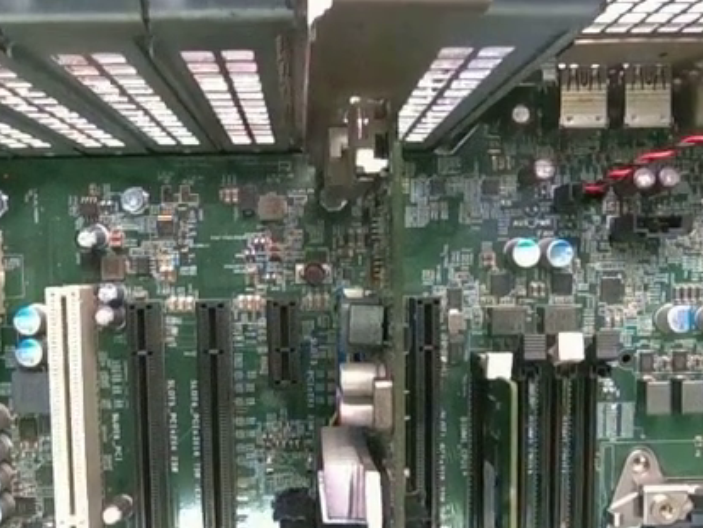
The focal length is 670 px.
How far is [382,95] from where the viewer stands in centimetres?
13.0

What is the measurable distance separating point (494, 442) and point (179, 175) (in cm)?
11.8

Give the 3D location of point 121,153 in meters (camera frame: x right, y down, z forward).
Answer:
(-0.067, -0.032, 0.194)

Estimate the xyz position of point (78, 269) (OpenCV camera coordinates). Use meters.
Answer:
(-0.081, 0.001, 0.194)

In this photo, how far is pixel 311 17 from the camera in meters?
0.093

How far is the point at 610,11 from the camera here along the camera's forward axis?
152 mm

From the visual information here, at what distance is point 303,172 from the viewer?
0.199 metres

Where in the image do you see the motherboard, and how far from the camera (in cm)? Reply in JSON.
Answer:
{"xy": [228, 226], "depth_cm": 19.8}

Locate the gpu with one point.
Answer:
(348,498)

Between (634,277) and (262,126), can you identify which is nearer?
(262,126)

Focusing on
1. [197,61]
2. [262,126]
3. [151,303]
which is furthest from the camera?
[151,303]

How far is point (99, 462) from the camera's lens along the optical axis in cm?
19.2

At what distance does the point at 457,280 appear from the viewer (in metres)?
0.202

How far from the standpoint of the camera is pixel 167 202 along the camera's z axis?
196mm

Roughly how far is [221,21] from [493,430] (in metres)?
0.133

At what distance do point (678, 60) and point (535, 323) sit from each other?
0.263ft

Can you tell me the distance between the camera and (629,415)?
20.6cm

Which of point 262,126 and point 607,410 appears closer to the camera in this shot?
point 262,126

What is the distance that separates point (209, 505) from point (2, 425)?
0.066m
